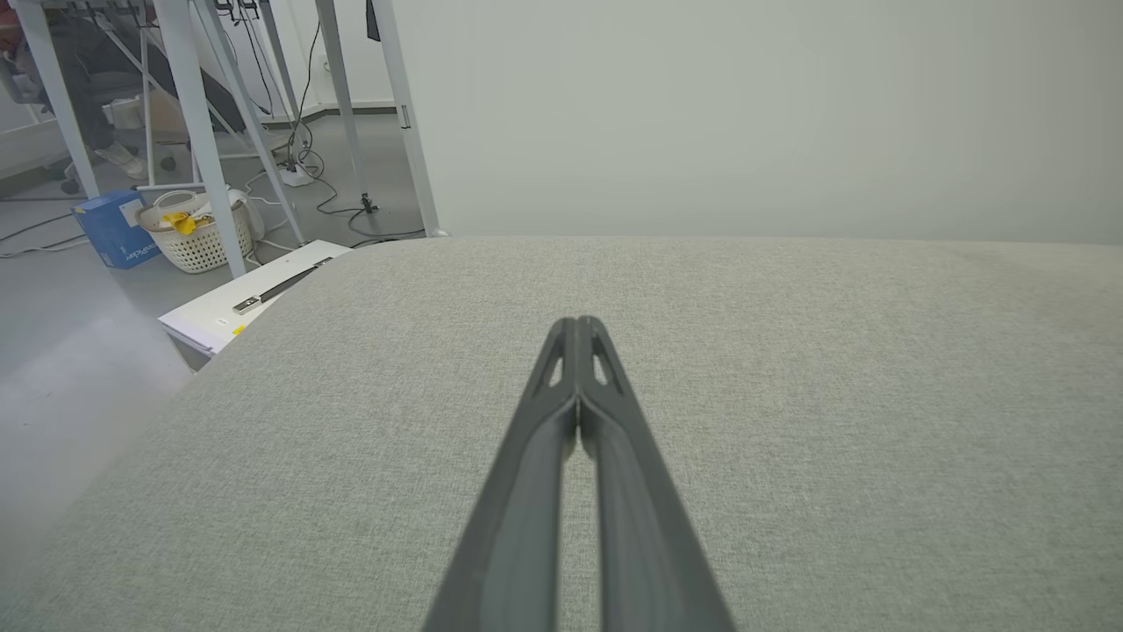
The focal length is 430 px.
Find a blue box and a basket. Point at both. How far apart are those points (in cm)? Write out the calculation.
Blue box: at (123, 242), depth ~ 121.1 cm
Basket: at (193, 251), depth ~ 115.2 cm
Gap in the image plane ~ 28.3 cm
Depth gap = 121.1 - 115.2 = 5.9 cm
Straight-line distance = sqrt(gap in the image plane**2 + depth gap**2) = sqrt(28.3**2 + 5.9**2) = 28.9 cm
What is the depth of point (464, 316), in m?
0.337
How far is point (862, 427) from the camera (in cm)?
23.2
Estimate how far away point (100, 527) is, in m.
0.214
